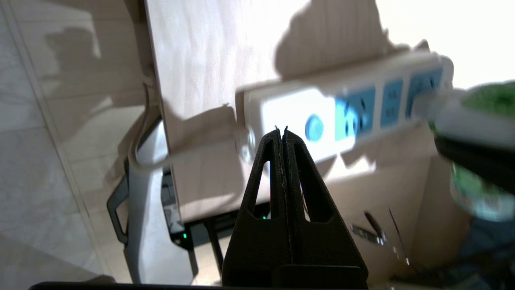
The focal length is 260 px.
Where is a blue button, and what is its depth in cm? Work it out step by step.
Pixel: (314, 128)
Endpoints: (314, 113), (314, 141)
Size in the image = 141 − 113 = 28 px
Physical size ≈ 1.9 cm
Depth = focal length × physical size / size in the image = 260 × 1.9 / 28 = 17.6 cm
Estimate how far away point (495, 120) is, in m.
0.138
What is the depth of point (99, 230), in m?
0.951
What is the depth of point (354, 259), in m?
0.071
